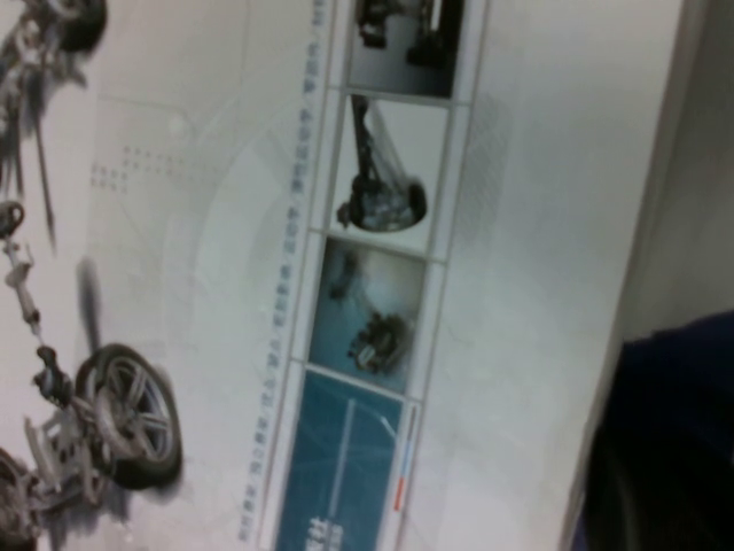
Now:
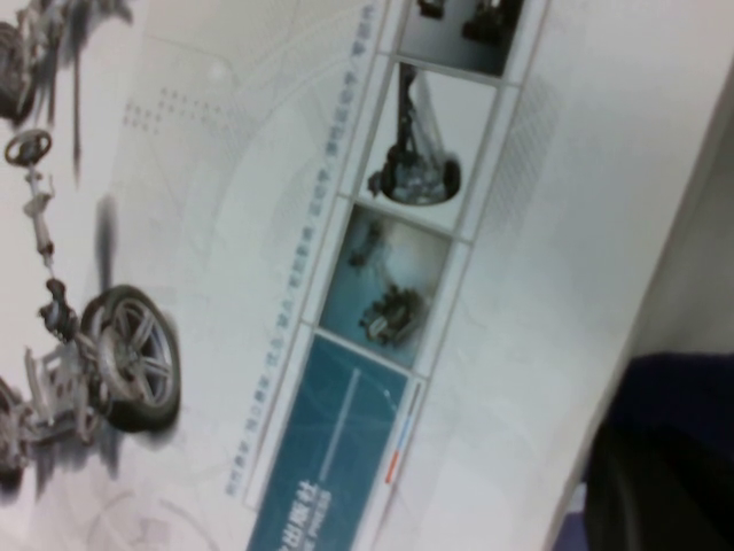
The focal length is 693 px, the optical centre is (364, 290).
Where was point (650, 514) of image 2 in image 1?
on the gripper
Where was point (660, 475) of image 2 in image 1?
on the gripper
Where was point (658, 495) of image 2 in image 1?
on the gripper
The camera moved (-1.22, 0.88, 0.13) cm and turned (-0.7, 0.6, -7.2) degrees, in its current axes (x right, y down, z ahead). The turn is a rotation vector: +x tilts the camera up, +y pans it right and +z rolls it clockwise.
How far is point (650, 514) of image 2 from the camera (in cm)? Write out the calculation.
In image 1: it moves with the camera, so can't triangulate
Estimated depth ≈ 8.7 cm
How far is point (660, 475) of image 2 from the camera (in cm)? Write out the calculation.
In image 1: it moves with the camera, so can't triangulate
Estimated depth ≈ 9.7 cm
